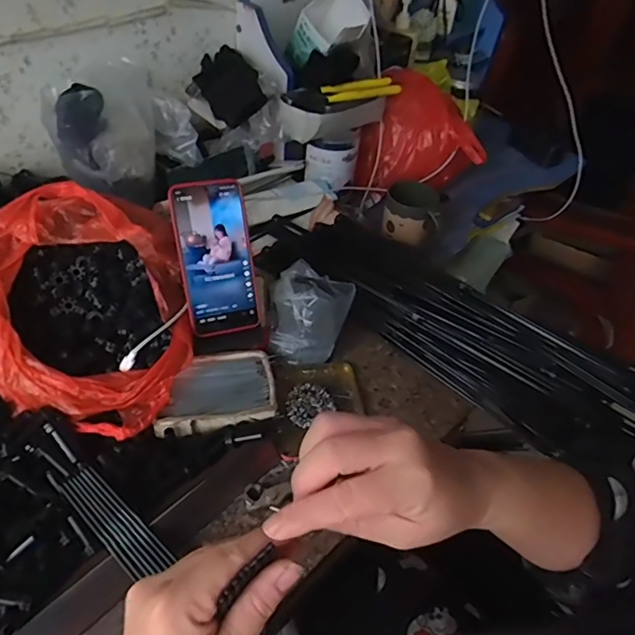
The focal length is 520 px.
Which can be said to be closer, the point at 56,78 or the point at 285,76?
the point at 56,78

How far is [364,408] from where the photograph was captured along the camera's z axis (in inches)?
23.44

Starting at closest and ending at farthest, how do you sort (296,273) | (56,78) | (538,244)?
(296,273)
(56,78)
(538,244)

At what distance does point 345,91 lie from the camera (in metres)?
0.852

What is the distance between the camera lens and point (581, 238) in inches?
55.11

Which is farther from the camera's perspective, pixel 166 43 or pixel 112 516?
pixel 166 43

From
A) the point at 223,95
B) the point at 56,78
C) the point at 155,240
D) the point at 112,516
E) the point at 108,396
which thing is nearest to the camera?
the point at 112,516

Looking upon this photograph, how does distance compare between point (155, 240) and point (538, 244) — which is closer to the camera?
point (155, 240)

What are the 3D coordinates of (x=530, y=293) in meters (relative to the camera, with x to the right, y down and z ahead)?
(0.629, -0.072, 1.536)

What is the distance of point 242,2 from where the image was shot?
2.772ft

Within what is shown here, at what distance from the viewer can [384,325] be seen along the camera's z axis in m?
0.662

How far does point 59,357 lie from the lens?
540 mm

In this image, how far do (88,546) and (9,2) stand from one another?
0.632m

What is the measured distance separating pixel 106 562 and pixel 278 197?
591 mm

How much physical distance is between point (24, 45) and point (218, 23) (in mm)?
305

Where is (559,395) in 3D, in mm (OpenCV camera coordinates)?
(275, 88, 589)

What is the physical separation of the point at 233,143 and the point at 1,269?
41.5cm

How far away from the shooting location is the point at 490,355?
2.066 ft

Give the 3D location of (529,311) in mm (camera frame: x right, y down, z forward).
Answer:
(641, -18, 1572)

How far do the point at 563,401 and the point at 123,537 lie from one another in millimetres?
474

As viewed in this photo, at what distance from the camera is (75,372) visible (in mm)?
530

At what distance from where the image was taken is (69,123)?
0.639m

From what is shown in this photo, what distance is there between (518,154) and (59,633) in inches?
47.35
